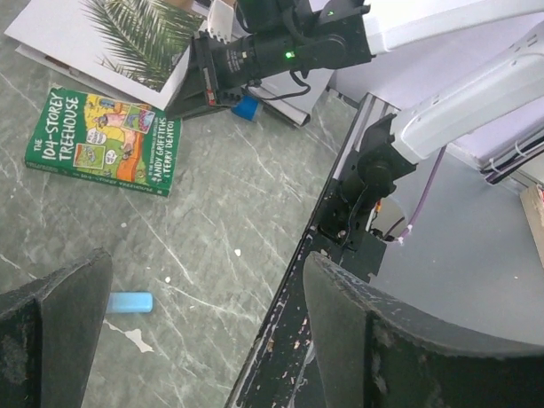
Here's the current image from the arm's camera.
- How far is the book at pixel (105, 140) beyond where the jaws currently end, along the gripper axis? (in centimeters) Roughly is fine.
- Approximately 34 centimeters.
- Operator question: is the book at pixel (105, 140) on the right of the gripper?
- No.
